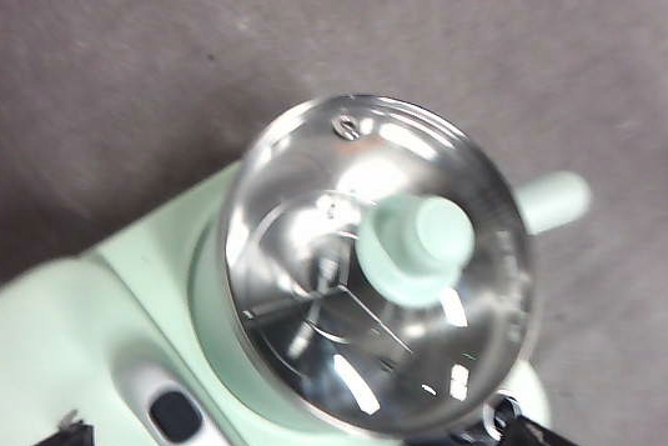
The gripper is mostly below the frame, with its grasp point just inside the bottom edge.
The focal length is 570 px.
| fingertip-to-lid displacement | 1in right / 0in up / 5in forward. |
